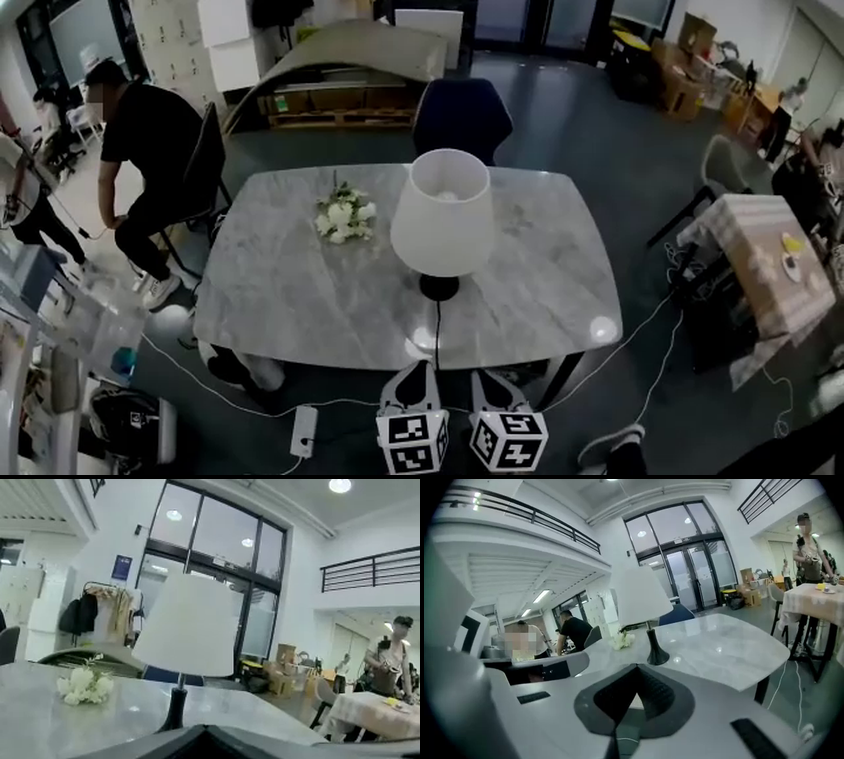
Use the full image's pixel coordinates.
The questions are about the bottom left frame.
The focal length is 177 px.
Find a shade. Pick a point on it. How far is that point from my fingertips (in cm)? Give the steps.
Where the fingertips would meet: at (211, 720), depth: about 11.0 cm
Shade: at (189, 626), depth: about 29.3 cm
Ahead = object depth - fingertip depth = 29.3 - 11.0 = 18.3 cm
Right of the fingertips: about -2.5 cm
Down from the fingertips: about -7.3 cm
Distance = sqrt(ahead^2 + right^2 + down^2) = sqrt(18.3^2 + (-2.5)^2 + (-7.3)^2) = 19.9 cm
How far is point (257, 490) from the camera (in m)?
3.423
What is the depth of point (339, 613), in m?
4.380
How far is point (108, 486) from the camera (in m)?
2.781
